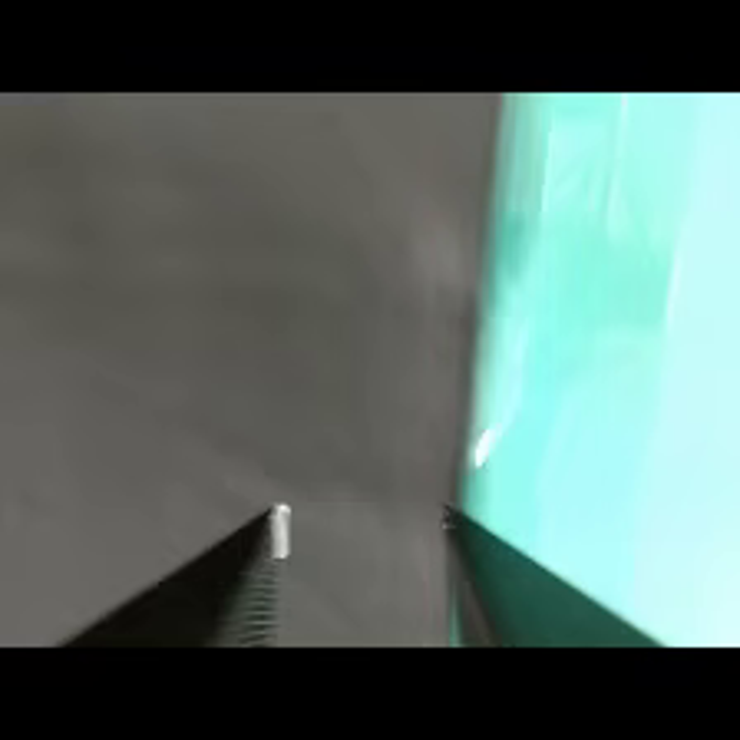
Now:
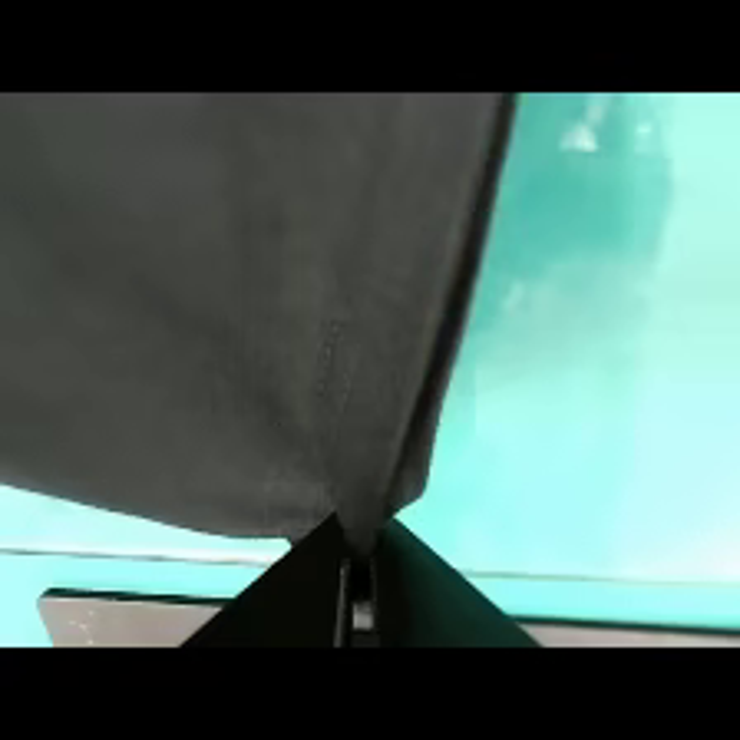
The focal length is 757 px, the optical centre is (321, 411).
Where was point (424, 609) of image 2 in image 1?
on the gripper
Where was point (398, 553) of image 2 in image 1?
on the gripper
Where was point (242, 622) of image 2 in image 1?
on the gripper
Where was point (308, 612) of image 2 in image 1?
on the gripper
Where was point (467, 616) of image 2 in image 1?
on the gripper
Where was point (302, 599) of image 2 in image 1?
on the gripper
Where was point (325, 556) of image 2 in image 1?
on the gripper
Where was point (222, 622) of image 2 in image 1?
on the gripper
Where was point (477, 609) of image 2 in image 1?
on the gripper
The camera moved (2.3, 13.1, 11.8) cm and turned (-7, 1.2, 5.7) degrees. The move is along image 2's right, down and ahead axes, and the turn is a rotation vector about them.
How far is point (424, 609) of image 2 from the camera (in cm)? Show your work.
Match in image 1: it moves with the camera, so can't triangulate
Depth ≈ 11.5 cm
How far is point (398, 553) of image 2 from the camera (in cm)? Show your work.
Match in image 1: it moves with the camera, so can't triangulate
Depth ≈ 13.7 cm
